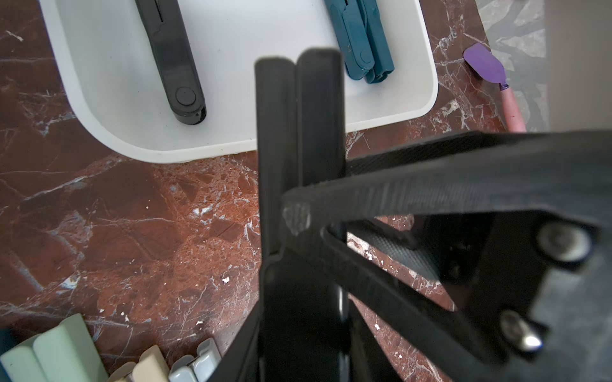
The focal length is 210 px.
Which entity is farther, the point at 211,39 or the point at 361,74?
the point at 361,74

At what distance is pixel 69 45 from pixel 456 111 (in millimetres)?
498

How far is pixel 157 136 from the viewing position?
207mm

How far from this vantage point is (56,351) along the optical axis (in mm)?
153

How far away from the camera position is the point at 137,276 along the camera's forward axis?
0.195 m

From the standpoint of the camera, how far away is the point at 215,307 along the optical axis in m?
0.216

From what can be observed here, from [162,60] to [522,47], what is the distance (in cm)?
66.6

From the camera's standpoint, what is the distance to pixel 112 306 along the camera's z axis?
186mm

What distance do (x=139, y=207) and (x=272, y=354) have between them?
7.79 inches

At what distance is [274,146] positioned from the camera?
0.237 feet

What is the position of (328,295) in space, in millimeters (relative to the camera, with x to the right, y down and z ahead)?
(8, 33, 70)

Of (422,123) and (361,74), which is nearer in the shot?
(361,74)

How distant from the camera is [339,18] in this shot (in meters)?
0.283

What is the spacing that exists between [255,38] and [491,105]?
469mm

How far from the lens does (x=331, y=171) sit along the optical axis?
0.232 ft

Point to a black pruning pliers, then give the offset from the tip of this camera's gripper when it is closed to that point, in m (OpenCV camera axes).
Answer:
[299,115], offset (-0.002, -0.074, -0.024)

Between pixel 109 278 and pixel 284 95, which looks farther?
pixel 109 278

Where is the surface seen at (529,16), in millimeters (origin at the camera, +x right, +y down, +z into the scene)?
(454, -328, 430)
